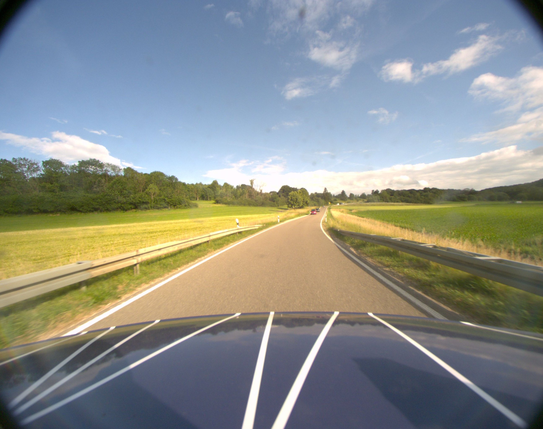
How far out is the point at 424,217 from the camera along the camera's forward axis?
47.4m

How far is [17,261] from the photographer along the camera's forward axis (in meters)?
17.5

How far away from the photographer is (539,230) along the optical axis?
25576mm

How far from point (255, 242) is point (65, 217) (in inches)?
3722

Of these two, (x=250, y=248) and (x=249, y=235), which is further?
(x=249, y=235)

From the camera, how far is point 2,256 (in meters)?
19.8

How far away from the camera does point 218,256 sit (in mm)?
7551

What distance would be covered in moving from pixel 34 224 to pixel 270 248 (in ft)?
277

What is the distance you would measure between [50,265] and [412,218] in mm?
60081

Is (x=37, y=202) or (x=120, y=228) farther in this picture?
(x=37, y=202)

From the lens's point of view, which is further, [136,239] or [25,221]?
[25,221]

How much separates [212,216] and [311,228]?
57.0m

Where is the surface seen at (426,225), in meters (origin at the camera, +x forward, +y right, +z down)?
(33.26, 26.87, 1.50)

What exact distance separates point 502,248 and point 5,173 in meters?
139

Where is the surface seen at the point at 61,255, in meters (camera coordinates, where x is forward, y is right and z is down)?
(19.27, -21.38, 3.95)

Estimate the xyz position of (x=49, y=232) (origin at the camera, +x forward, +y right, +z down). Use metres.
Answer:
(37.11, -43.39, 3.13)

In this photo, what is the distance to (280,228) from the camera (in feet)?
65.2

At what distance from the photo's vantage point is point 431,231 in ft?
82.9

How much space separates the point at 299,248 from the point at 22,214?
115 m

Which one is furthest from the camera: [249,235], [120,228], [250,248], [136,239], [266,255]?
[120,228]

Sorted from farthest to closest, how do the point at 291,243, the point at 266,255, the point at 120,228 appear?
the point at 120,228
the point at 291,243
the point at 266,255

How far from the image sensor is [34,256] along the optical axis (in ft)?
64.2

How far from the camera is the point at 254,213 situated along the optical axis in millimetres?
78251
